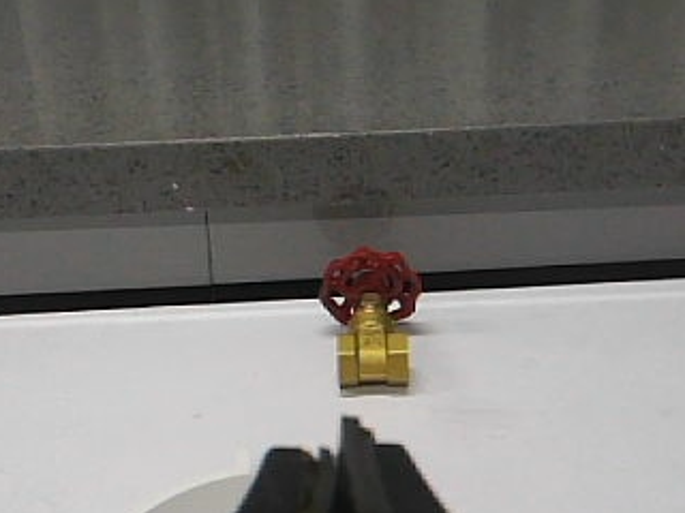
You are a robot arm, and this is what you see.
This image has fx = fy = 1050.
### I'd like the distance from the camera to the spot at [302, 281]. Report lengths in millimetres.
Approx. 599 mm.

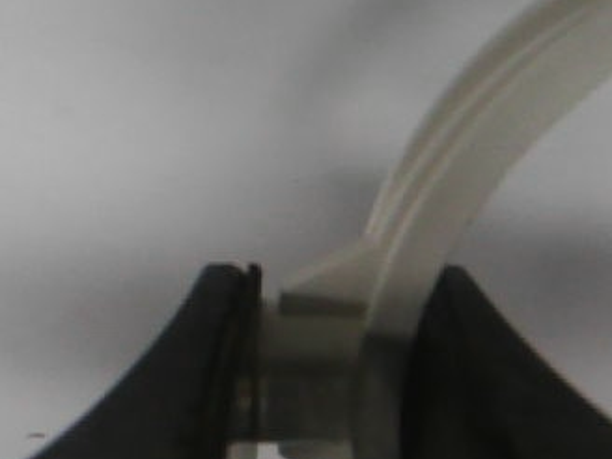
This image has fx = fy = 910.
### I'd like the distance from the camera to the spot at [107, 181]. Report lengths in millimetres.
Approx. 197 mm.

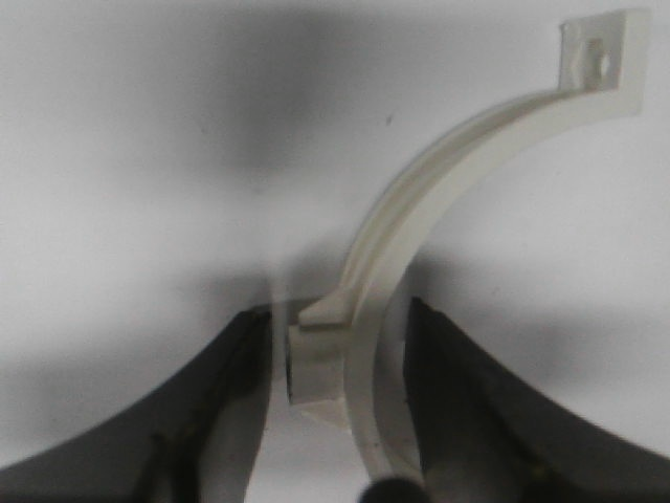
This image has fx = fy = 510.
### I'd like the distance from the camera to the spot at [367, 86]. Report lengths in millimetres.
Approx. 123 mm.

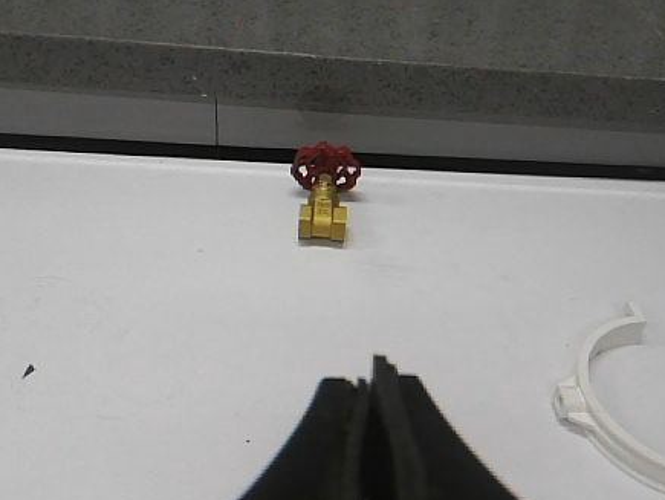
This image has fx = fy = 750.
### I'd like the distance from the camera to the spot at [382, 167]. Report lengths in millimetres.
Approx. 627 mm.

